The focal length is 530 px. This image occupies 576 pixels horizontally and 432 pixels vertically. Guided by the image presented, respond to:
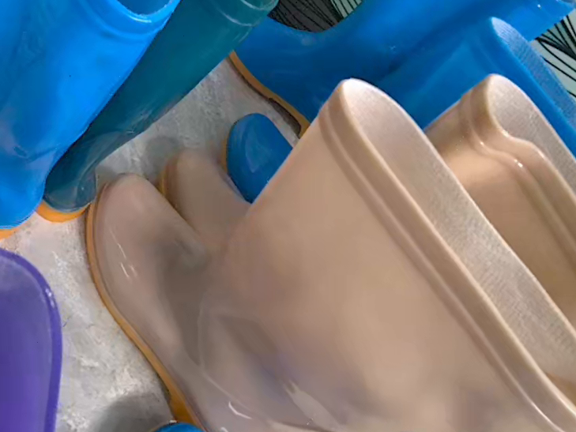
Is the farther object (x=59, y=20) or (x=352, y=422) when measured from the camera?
(x=352, y=422)

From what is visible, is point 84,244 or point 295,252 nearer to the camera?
point 295,252

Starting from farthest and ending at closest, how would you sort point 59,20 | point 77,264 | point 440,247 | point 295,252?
point 77,264 > point 295,252 > point 440,247 > point 59,20

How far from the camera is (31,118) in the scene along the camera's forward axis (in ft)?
0.888

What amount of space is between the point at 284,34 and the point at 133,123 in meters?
0.374

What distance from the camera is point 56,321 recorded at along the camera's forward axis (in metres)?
0.127

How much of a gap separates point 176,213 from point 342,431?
0.667 feet

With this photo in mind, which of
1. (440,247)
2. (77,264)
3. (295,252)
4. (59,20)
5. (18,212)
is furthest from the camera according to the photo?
(77,264)

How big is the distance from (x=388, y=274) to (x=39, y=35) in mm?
194

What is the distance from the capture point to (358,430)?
0.324m

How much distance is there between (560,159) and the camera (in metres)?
0.363

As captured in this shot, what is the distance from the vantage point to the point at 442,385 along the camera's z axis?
0.281 meters

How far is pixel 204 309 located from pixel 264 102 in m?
0.353

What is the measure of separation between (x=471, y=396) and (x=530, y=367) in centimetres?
3.4

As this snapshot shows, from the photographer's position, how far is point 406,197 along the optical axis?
254mm

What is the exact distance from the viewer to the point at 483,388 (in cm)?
26.8

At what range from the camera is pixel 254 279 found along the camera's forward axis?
0.327 metres

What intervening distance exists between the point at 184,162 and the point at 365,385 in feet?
0.845

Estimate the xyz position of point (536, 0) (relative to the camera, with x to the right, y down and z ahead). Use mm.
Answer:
(215, -187, 545)

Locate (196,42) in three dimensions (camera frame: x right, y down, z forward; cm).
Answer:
(-4.8, -8.5, 27.0)

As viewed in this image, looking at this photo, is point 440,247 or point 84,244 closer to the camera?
point 440,247

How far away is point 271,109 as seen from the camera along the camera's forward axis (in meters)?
0.670

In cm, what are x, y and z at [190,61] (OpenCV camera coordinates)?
(-5.3, -7.8, 28.0)
